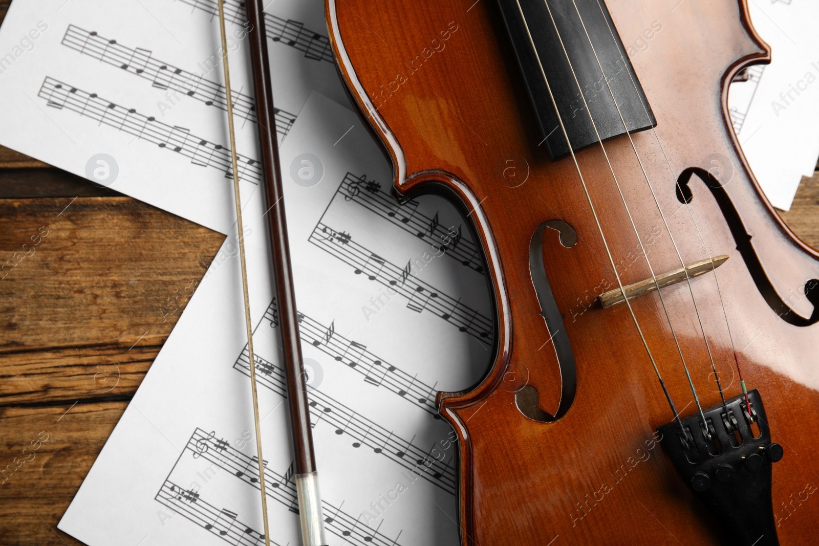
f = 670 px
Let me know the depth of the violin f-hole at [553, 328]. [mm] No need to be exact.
215 millimetres
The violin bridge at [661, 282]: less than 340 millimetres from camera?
Yep
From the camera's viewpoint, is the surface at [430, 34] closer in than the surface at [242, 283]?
Yep
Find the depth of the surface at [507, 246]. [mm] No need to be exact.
219 millimetres
